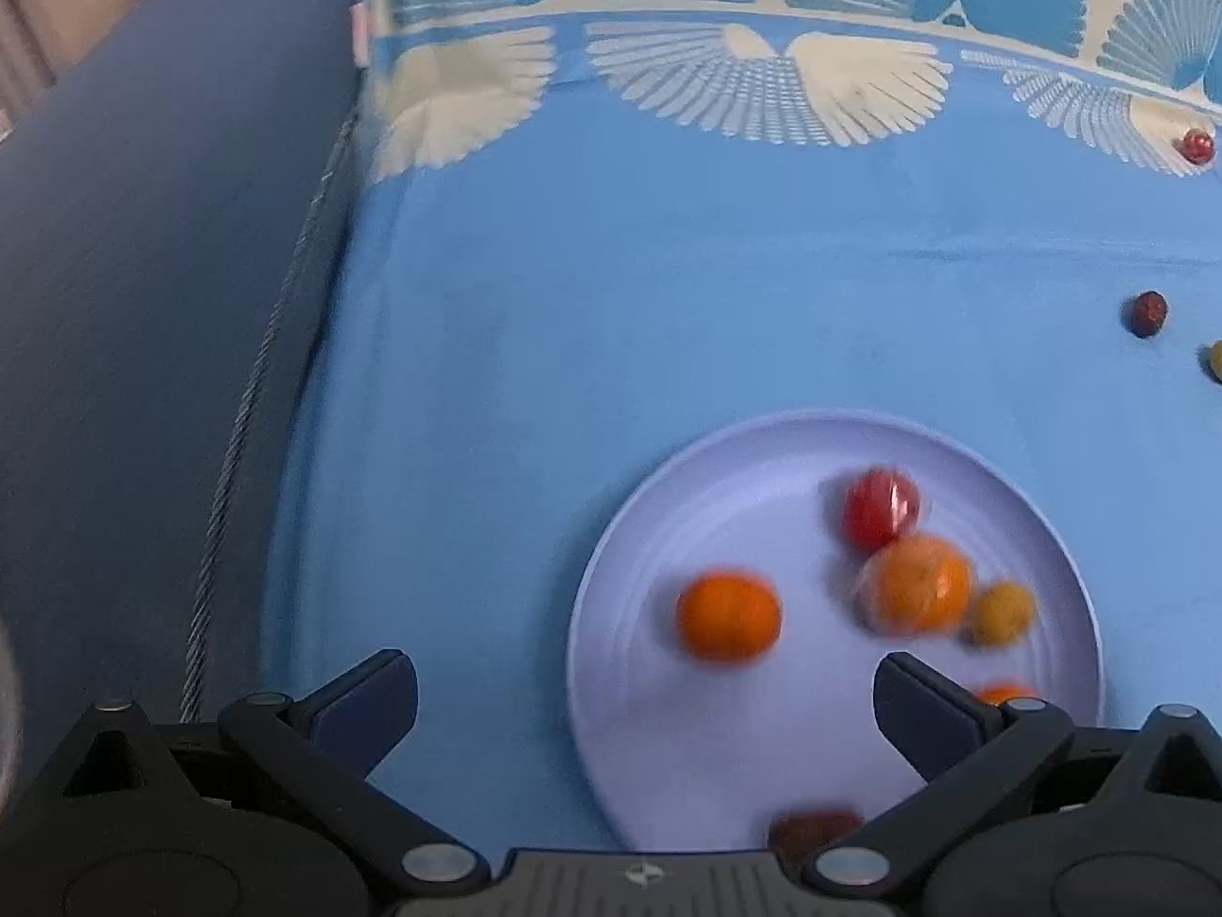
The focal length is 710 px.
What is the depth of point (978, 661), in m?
0.241
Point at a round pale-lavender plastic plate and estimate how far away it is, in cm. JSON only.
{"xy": [694, 754], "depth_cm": 22.9}
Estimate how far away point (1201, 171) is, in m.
0.406
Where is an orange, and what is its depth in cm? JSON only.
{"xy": [725, 613], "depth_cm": 22.7}
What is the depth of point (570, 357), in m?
0.324
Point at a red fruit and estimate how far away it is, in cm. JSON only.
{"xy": [883, 506], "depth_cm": 25.6}
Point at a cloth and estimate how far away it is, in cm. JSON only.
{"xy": [730, 139], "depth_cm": 40.6}
